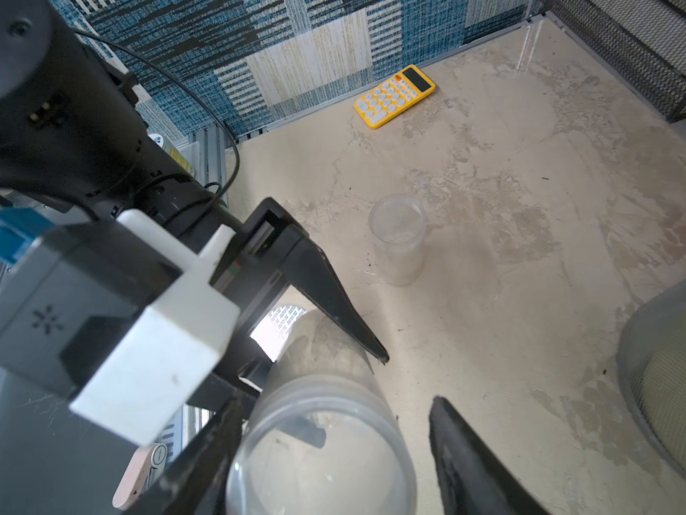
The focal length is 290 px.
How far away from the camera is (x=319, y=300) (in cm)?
14.9

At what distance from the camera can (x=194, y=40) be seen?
0.53 metres

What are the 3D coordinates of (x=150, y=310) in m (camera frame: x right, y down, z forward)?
(-0.043, 0.011, 0.064)

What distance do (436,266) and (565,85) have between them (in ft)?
1.26

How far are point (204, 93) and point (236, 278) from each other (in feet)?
2.06

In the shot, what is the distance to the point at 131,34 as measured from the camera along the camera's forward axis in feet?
1.65

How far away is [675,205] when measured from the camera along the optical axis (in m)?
0.39

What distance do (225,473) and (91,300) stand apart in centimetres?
5.6

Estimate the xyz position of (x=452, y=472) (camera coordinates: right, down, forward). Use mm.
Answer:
(30, 56, 82)

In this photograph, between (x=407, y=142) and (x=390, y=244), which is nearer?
(x=390, y=244)

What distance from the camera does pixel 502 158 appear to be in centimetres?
47.0

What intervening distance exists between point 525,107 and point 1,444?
1.02 meters

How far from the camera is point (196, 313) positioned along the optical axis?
2.85 inches

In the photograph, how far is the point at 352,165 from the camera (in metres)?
0.53

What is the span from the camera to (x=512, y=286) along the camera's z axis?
389mm

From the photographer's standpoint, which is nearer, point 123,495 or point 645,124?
point 123,495

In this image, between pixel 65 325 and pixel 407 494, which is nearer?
pixel 65 325
